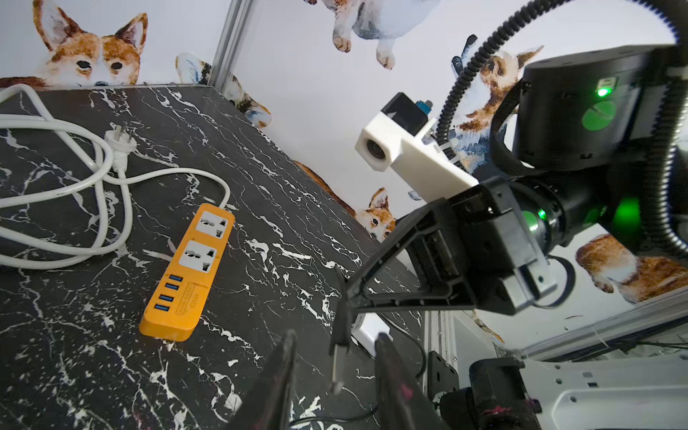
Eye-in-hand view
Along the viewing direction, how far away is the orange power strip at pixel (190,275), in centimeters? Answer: 27.1 cm
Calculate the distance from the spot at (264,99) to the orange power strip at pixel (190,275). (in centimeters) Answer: 47.6 cm
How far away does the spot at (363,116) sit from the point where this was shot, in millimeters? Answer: 556 mm
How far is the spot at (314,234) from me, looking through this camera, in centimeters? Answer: 48.4 cm
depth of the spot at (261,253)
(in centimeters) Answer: 38.2 cm
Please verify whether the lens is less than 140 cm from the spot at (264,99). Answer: Yes
